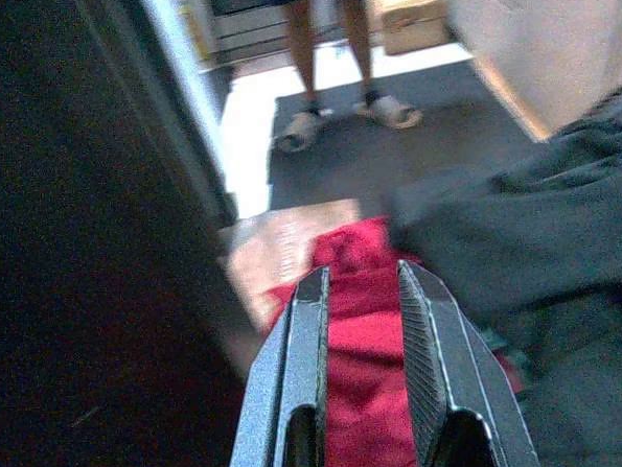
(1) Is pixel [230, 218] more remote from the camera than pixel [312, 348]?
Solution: yes
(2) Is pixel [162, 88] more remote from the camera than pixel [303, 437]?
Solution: yes
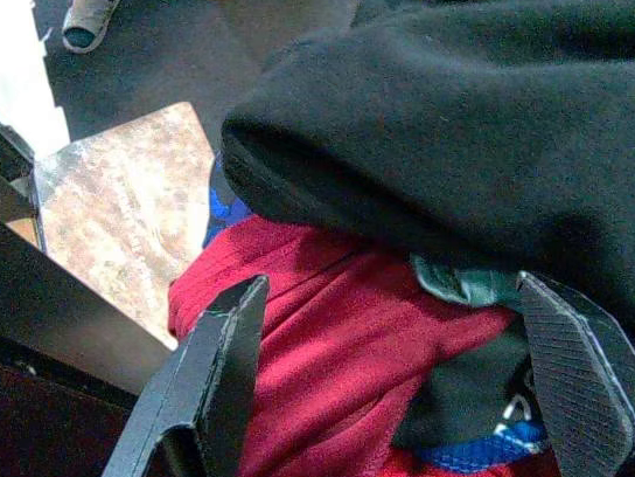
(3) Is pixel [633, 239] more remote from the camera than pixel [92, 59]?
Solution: no
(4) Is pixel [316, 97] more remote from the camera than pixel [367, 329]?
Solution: no
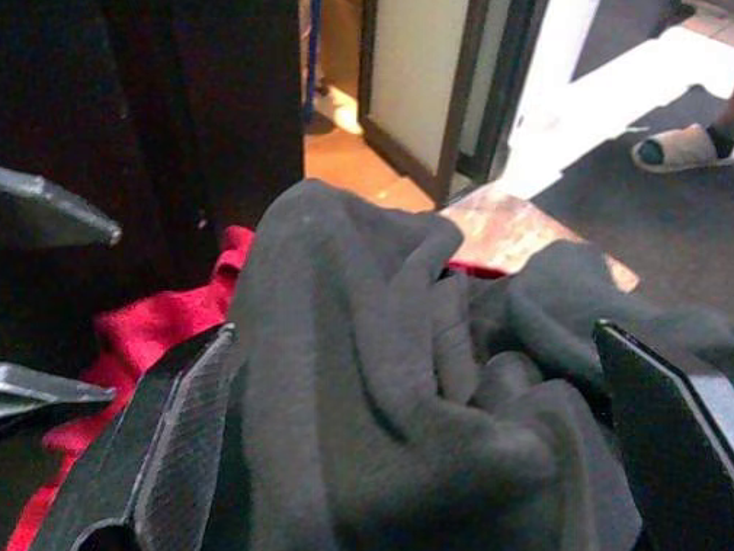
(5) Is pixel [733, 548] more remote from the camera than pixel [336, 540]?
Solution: no
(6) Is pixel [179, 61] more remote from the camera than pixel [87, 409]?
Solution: yes
